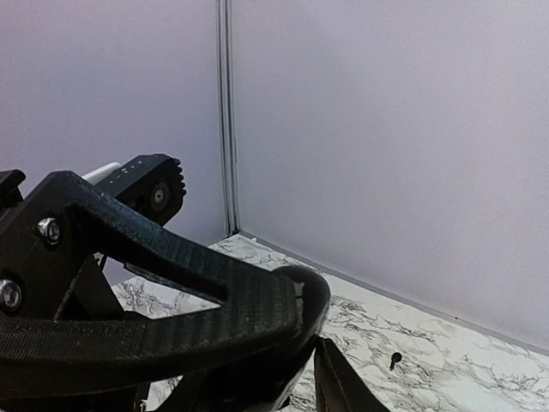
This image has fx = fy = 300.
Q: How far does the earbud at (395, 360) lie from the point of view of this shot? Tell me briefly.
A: The earbud at (395, 360) lies at roughly 38.0 centimetres from the camera.
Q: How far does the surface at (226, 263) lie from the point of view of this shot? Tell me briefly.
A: The surface at (226, 263) lies at roughly 6.7 centimetres from the camera.
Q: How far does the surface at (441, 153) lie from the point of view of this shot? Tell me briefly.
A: The surface at (441, 153) lies at roughly 43.8 centimetres from the camera.
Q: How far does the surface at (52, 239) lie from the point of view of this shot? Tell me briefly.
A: The surface at (52, 239) lies at roughly 6.0 centimetres from the camera.
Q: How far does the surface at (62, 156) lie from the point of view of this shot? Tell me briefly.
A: The surface at (62, 156) lies at roughly 50.4 centimetres from the camera.
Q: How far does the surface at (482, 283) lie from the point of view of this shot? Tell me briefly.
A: The surface at (482, 283) lies at roughly 42.2 centimetres from the camera.
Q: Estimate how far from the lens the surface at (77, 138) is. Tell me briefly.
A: The distance between the lens and the surface at (77, 138) is 52.1 centimetres.
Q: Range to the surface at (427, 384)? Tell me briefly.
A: The surface at (427, 384) lies at roughly 33.0 centimetres from the camera.
